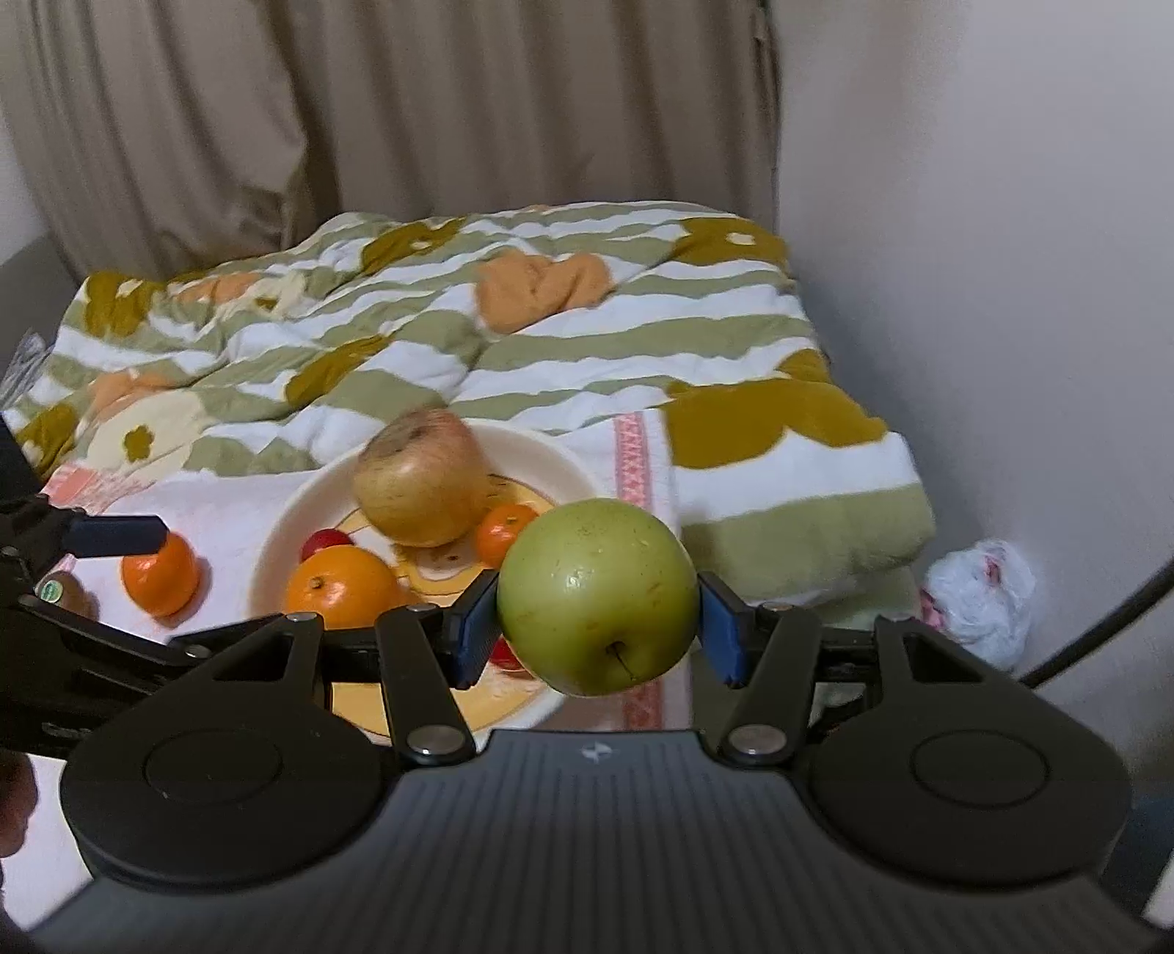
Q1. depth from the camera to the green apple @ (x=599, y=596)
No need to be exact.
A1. Maybe 11 centimetres.

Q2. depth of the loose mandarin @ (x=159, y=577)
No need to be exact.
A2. Maybe 24 centimetres.

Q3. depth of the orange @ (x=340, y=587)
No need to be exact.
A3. Maybe 22 centimetres.

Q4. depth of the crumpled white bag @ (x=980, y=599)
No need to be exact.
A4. Maybe 49 centimetres.

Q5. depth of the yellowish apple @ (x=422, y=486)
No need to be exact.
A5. Maybe 25 centimetres.

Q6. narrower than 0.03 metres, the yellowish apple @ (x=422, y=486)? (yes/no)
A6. No.

